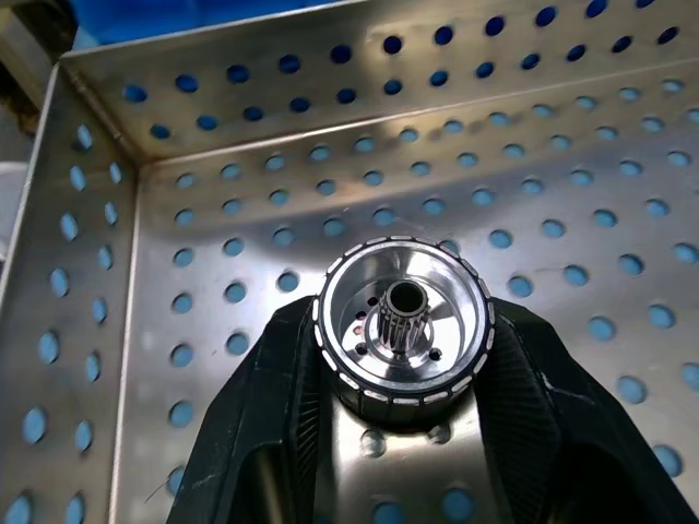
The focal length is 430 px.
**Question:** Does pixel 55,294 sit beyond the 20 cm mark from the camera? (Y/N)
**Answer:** N

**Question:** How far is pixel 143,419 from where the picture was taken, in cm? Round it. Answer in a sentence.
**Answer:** From the viewpoint of this photo, pixel 143,419 is 10 cm away.

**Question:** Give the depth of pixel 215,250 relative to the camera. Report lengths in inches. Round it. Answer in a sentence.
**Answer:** From where the picture was taken, pixel 215,250 is about 5 in away.

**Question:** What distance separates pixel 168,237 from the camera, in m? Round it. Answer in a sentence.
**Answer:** In camera coordinates, pixel 168,237 has a depth of 0.12 m.

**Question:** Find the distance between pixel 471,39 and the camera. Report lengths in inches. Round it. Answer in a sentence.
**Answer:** Pixel 471,39 has a depth from the camera of 5 in.

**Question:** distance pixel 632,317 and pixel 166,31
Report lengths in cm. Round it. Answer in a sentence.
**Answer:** The distance of pixel 632,317 from pixel 166,31 is about 14 cm.

